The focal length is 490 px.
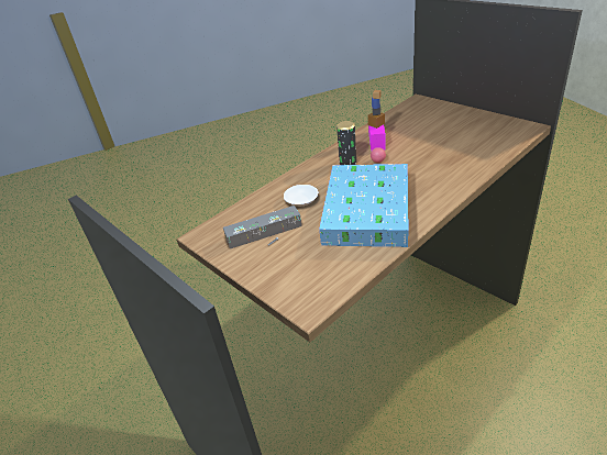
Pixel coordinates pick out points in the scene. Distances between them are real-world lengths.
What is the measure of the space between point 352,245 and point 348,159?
14.45 inches

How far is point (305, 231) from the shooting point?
1272 mm

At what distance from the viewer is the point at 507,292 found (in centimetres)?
203.5

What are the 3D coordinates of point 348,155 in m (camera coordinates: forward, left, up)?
(1.464, -0.133, 0.215)

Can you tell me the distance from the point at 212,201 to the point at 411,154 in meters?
1.66

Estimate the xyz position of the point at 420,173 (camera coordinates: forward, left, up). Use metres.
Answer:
(1.427, -0.339, 0.158)

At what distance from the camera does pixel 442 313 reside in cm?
204.9

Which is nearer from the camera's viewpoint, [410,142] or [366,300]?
[410,142]

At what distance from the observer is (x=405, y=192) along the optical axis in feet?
4.15

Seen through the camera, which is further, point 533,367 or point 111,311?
point 111,311

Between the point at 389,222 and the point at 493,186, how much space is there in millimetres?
824

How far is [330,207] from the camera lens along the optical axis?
1252 millimetres

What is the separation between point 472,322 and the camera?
2.00 metres

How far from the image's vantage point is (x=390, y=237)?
1169 millimetres

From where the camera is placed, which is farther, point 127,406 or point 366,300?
point 366,300

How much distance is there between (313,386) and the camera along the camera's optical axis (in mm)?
1840

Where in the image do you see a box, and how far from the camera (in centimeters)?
(366, 207), 123.5 centimeters

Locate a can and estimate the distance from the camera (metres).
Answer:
(346,143), 1.439 metres

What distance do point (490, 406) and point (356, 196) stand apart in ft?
3.15

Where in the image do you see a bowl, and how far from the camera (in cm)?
[300,195], 140.0 cm
